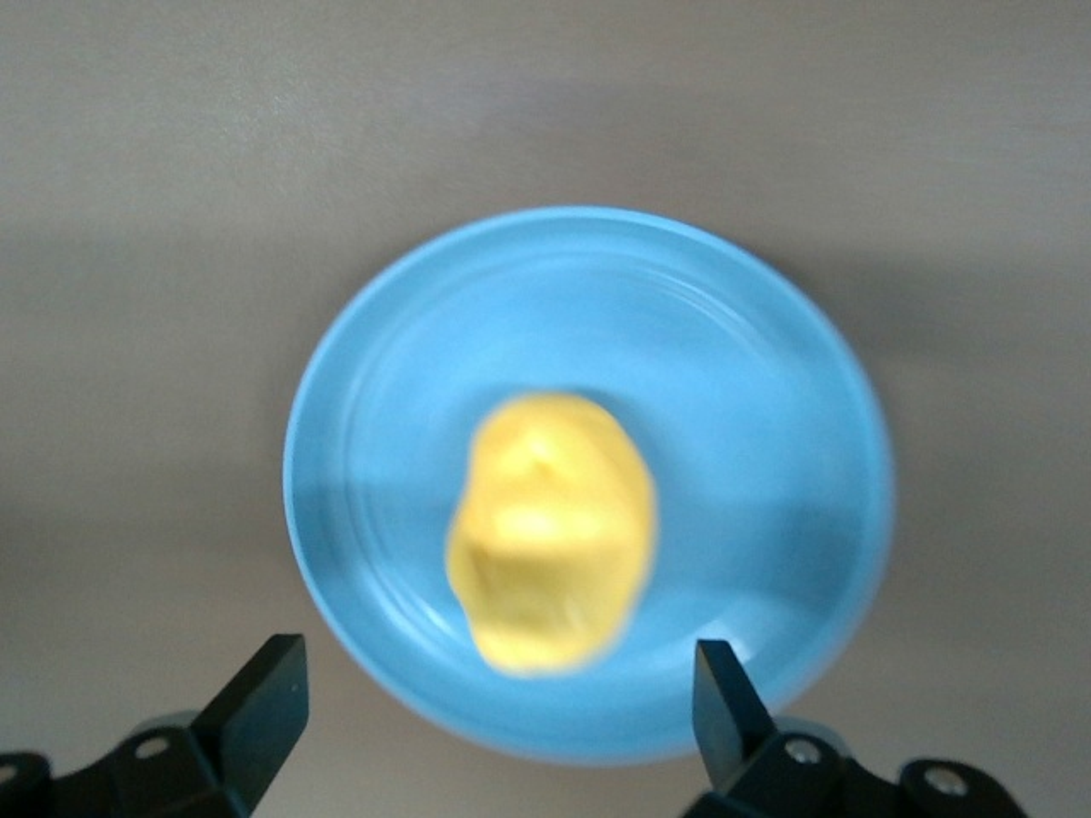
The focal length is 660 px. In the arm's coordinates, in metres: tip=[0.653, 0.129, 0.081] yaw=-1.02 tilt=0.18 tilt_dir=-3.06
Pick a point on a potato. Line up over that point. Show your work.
Potato: at (549, 530)
Going straight down, the gripper lands at: (520, 584)
Error right in the image ≈ 0.009 m
Error up in the image ≈ 0.018 m
Image right, in the arm's axes = (cos(yaw), sin(yaw)) = (cos(-1.02), sin(-1.02)) = (0.523, -0.852)
Image up, in the arm's axes = (-sin(yaw), cos(yaw)) = (0.852, 0.523)
Move = error right × image right + error up × image up = 0.009 × (0.523, -0.852) + 0.018 × (0.852, 0.523) = (0.020, 0.002) m
Target = tip + move = (0.653, 0.129) + (0.020, 0.002) = (0.673, 0.131) m
Distance to move = √(0.020² + 0.002²) = 0.02010 m
Lined up before the move (within 0.02 m)? 0.02010 ≥ 0.02, so no
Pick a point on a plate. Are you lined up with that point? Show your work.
Plate: at (767, 409)
Going straight down, the gripper lands at: (520, 584)
Error right in the image ≈ 0.078 m
Error up in the image ≈ 0.043 m
Image right, in the arm's axes = (cos(yaw), sin(yaw)) = (cos(-1.02), sin(-1.02)) = (0.523, -0.852)
Image up, in the arm's axes = (-sin(yaw), cos(yaw)) = (0.852, 0.523)
Move = error right × image right + error up × image up = 0.078 × (0.523, -0.852) + 0.043 × (0.852, 0.523) = (0.077, -0.044) m
Target = tip + move = (0.653, 0.129) + (0.077, -0.044) = (0.730, 0.085) m
Distance to move = √(0.077² + (-0.044)²) = 0.089 m
Lined up (within 0.02 m)? 0.089 ≥ 0.02, so no
